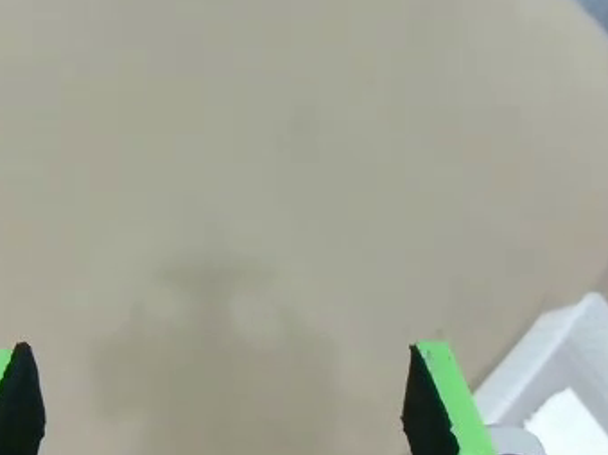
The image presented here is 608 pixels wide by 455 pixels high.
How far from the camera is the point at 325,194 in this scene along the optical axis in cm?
47.5

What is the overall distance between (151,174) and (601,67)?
39.3 centimetres

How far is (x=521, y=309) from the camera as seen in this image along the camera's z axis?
0.485 meters

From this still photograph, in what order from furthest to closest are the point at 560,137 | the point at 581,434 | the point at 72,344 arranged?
the point at 560,137 → the point at 581,434 → the point at 72,344

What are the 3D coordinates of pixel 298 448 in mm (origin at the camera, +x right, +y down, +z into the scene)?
(-2, 158, 449)

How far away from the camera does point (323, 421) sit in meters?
0.454

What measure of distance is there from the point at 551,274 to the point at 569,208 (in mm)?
56

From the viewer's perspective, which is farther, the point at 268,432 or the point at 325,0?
the point at 325,0

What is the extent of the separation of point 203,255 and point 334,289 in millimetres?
96

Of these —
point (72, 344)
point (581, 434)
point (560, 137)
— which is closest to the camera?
point (72, 344)

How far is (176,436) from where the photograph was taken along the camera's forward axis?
43.8 cm

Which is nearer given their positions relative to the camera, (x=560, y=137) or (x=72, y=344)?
(x=72, y=344)

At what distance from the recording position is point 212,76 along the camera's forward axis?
1.554ft

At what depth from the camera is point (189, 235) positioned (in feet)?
1.499

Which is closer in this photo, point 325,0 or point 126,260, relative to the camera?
point 126,260

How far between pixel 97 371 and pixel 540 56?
1.413ft

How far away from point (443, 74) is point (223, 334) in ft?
0.859

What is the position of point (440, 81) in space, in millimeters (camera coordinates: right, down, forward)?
(109, -113, 499)

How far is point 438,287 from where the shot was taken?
478 millimetres

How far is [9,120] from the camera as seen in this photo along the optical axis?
44.7 centimetres

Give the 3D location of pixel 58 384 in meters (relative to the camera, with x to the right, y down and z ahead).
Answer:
(-0.171, 0.113, 0.430)

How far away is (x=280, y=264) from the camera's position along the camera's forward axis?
46.4 centimetres

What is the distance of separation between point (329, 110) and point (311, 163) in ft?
0.144
